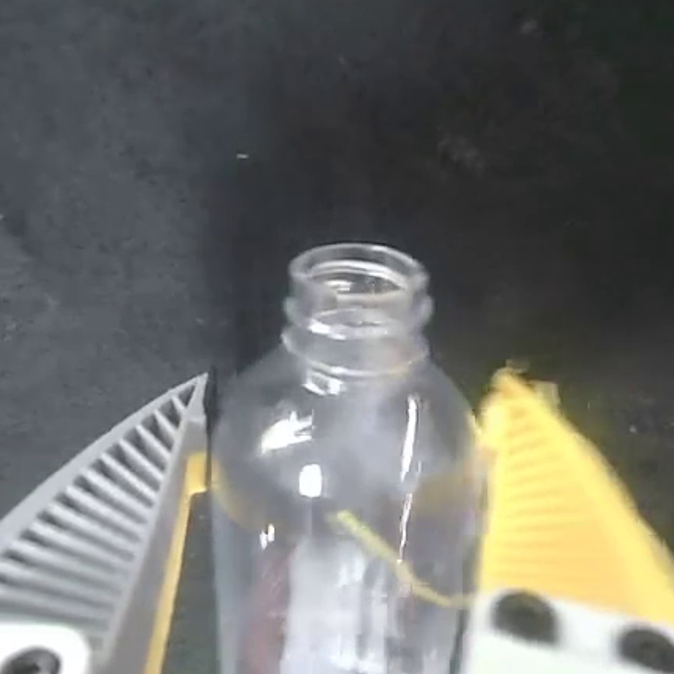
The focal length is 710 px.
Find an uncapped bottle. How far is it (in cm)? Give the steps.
Pixel: (351, 420)
Edges: (210, 463), (481, 463)
Size in pixels = 481 - 210 = 271 px
True size ≈ 4.3 cm
Depth = focal length * true size / size in pixels = 710 * 4.3 / 271 = 11.3 cm
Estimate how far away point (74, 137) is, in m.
0.125
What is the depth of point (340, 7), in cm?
11.0
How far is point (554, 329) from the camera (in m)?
0.126
